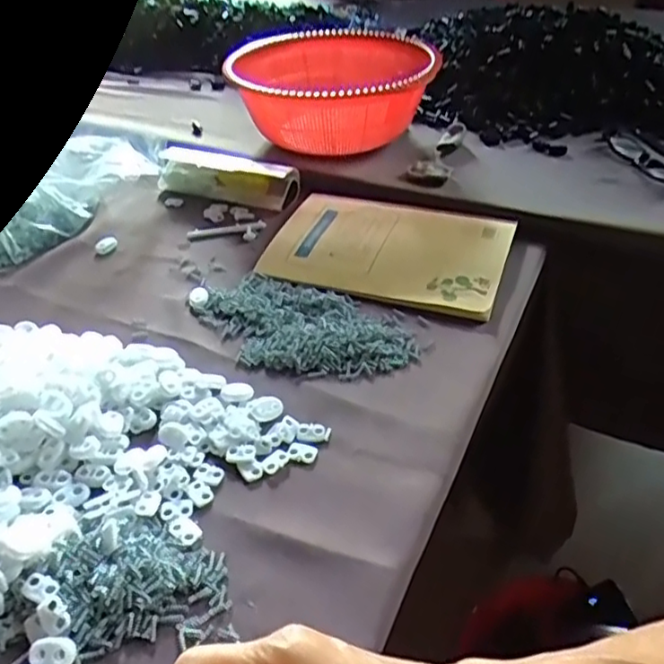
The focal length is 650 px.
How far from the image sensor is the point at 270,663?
22.3 centimetres

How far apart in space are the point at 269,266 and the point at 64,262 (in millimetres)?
198

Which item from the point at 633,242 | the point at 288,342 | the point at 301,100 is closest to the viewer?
the point at 288,342

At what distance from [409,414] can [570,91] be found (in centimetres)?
55.5

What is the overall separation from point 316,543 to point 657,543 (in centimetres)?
64.7

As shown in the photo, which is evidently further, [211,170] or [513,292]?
[211,170]

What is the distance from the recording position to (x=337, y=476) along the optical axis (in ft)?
1.31

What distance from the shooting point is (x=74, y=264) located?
1.999ft

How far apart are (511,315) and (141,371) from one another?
0.934 feet

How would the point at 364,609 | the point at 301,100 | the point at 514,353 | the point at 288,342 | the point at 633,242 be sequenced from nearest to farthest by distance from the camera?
the point at 364,609
the point at 288,342
the point at 633,242
the point at 301,100
the point at 514,353

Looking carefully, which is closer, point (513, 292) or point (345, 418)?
point (345, 418)

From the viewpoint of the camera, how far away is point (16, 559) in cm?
34.0

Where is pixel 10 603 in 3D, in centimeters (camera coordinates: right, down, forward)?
(-16.6, 14.0, 33.3)

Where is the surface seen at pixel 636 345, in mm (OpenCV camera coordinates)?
(314, 14, 667)

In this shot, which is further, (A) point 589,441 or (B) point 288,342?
(A) point 589,441

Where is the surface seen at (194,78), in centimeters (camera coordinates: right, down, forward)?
(-20.9, -38.4, 98.0)

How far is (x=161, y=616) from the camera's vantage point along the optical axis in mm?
328

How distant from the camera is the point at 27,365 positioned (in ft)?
1.47

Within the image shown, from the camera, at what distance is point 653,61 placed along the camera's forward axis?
0.79m

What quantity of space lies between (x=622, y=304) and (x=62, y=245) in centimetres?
54.8

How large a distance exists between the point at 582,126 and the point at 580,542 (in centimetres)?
53.0

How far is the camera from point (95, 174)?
0.66 m

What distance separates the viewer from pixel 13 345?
48.1 cm
